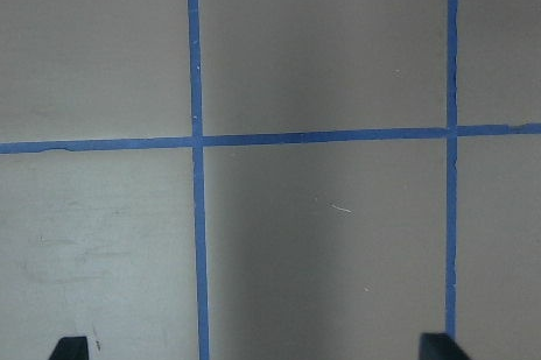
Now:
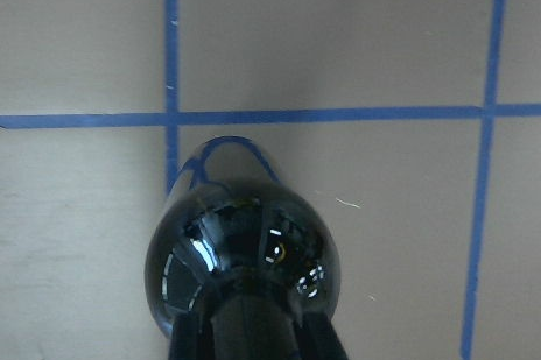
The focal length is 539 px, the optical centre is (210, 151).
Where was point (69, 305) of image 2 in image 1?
[117, 294]
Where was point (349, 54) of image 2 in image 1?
[335, 88]
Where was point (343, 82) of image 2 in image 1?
[332, 110]
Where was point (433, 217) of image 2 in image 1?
[412, 219]
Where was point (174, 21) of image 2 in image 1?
[197, 66]
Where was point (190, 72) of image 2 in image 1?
[211, 105]
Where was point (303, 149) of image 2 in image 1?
[303, 164]
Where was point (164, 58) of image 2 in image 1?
[192, 95]
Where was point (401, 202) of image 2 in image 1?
[385, 206]
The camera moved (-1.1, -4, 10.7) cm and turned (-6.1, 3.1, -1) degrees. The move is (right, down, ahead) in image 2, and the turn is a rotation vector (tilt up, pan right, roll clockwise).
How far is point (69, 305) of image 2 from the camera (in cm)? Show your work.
Same point in image 1: (117, 294)
Lens distortion: small
With the camera's turn undone = (117, 294) rotated by (6.1, -3.1, 1) degrees = (87, 233)
Parallax in y = 233 − 305 = -72 px
Pixels from centre = 233 − 151 = 82 px
Depth = (focal length × move down − pixels from centre × move ahead) / parallax = (539 × (-4) − 82 × 10.7) / (-72) = (-2156 − 877.4) / (-72) = -3033.4 / (-72) = 42.1 cm
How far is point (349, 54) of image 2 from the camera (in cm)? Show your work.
Same point in image 1: (335, 88)
Lens distortion: small
With the camera's turn undone = (335, 88) rotated by (6.1, -3.1, 1) degrees = (308, 32)
Parallax in x = 308 − 349 = -41 px
Pixels from centre = 308 − 210 = 98 px
Depth = (focal length × move right − pixels from centre × move ahead) / parallax = (539 × (-1.1) − 98 × 10.7) / (-41) = (-592.9 − 1048.6) / (-41) = -1641.5 / (-41) = 40.0 cm
